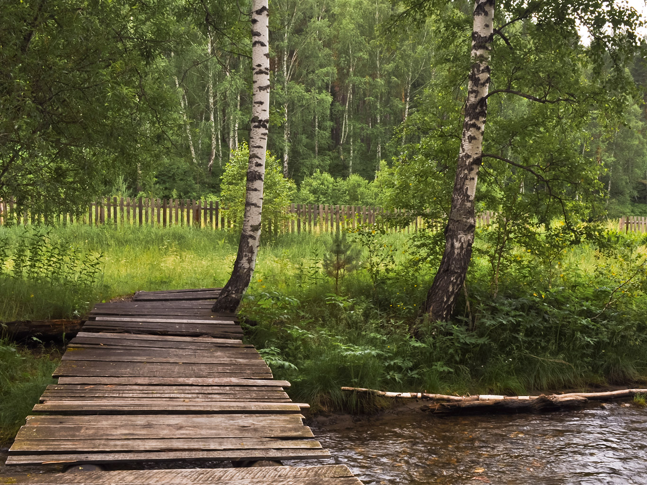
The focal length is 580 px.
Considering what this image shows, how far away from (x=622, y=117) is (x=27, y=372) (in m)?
9.29

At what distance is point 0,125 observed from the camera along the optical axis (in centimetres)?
602

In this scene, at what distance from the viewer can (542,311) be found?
9.18 metres

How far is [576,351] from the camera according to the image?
8.59m

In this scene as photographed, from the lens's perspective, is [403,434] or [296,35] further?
[296,35]

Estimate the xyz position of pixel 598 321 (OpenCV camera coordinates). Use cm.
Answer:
(447, 129, 910)

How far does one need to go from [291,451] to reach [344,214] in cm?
1655

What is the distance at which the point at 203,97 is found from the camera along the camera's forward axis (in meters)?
33.1

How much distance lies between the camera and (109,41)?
7181 mm

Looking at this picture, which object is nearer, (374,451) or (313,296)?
(374,451)

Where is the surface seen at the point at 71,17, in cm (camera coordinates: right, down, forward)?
(-268, -240, 646)

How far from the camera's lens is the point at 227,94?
100.0 feet

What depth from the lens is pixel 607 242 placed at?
9.13m

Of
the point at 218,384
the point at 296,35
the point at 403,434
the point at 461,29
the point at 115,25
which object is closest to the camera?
the point at 218,384

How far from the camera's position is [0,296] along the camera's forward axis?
8954 mm

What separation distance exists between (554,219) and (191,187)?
79.7 ft

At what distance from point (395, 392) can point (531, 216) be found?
3825 millimetres

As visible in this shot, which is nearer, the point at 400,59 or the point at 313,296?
the point at 313,296

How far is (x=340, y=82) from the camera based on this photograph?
43953 millimetres

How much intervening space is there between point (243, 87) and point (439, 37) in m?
3.72

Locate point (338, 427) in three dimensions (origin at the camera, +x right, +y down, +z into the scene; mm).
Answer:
(184, 2198, 6789)

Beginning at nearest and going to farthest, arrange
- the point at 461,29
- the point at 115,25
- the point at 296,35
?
the point at 115,25 < the point at 461,29 < the point at 296,35

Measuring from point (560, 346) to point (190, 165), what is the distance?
6428 mm
